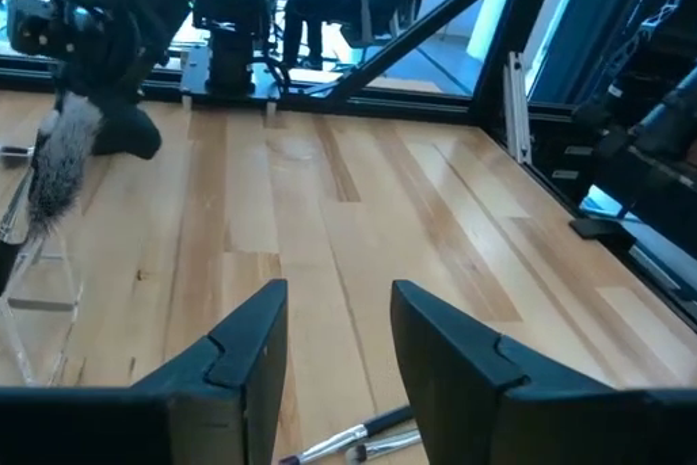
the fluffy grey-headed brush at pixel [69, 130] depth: 8 inches
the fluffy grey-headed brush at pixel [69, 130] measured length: 3 inches
